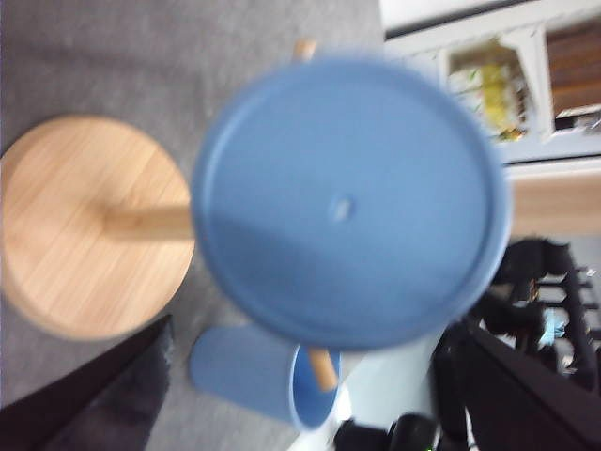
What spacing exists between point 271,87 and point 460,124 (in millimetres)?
65

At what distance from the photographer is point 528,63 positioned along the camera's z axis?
4.613 ft

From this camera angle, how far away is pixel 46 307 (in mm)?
251

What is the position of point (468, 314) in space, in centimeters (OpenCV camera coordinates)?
(13.7, 7.9, 37.8)

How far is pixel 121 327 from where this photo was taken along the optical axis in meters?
0.295

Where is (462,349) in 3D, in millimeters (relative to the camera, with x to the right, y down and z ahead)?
(40, 33, 113)

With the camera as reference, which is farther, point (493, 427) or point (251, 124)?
point (251, 124)

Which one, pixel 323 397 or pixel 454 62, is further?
pixel 454 62

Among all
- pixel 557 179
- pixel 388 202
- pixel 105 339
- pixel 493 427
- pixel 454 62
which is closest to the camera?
pixel 493 427

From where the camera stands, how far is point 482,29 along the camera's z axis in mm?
1422

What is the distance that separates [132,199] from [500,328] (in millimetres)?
309

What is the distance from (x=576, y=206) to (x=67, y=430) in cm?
18.7

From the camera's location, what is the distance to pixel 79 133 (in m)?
0.276

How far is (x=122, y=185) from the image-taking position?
0.300 metres

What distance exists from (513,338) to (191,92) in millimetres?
346

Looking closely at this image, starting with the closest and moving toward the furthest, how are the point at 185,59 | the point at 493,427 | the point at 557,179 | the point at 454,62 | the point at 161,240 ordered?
the point at 493,427
the point at 557,179
the point at 161,240
the point at 185,59
the point at 454,62

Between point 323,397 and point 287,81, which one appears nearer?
point 287,81

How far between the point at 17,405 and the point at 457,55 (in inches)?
67.78

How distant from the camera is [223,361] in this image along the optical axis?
0.343m

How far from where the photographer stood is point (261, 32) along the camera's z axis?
0.484 m

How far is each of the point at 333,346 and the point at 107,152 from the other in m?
0.234

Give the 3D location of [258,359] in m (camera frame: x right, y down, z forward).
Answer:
(-0.041, 0.101, 0.321)

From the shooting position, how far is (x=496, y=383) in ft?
0.318
